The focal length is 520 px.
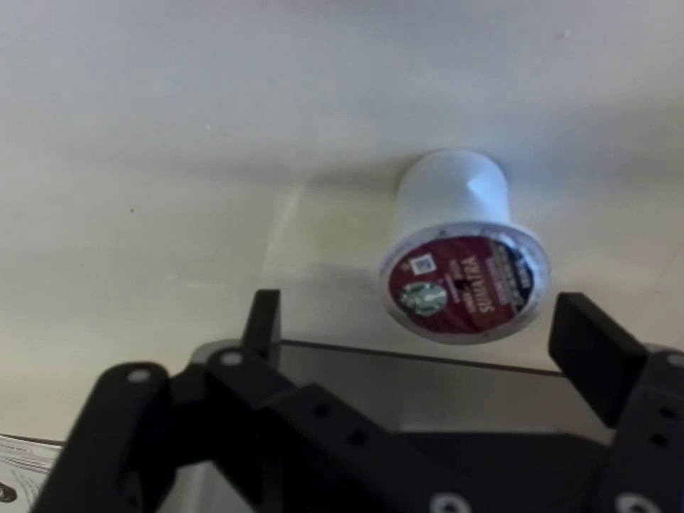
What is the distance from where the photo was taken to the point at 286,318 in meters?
0.233

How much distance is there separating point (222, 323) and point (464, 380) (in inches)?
4.42

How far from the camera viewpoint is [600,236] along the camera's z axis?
19.2 centimetres

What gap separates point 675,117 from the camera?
16.1 cm

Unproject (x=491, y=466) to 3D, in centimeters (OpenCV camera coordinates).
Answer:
(2.5, 3.5, 8.8)

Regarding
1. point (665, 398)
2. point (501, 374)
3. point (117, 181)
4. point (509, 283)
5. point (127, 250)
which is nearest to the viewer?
point (665, 398)

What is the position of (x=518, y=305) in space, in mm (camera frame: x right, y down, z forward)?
(49, 14, 147)

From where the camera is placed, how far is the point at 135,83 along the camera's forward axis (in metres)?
0.161

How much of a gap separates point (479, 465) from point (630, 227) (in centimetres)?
13.6

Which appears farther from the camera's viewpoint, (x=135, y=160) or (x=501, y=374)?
(x=501, y=374)

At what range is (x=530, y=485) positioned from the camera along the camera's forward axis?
8.5 cm

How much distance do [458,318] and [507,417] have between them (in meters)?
0.096

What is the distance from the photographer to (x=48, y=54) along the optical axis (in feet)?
0.509

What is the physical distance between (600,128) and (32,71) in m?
0.176

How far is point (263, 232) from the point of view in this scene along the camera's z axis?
20.0 centimetres

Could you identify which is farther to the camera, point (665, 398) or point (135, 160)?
point (135, 160)

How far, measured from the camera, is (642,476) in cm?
7.6

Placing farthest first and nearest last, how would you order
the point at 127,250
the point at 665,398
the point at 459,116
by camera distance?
the point at 127,250 → the point at 459,116 → the point at 665,398

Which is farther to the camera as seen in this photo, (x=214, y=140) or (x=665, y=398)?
(x=214, y=140)

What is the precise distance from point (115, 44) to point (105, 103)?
0.021 m

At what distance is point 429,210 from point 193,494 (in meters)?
0.137

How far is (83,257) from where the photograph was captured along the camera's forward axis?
8.41 inches

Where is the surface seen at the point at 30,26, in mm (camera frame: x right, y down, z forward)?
(-92, -68, 150)
